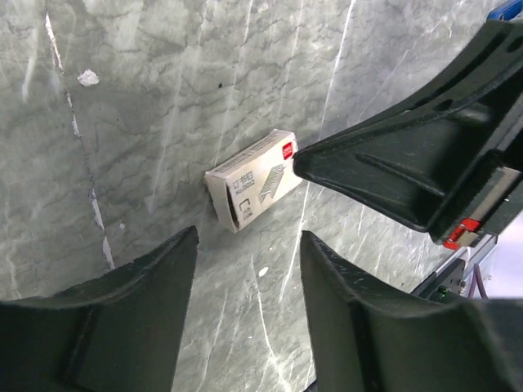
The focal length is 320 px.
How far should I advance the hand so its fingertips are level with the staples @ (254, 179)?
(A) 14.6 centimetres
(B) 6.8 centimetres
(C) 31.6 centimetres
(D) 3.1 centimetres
(D)
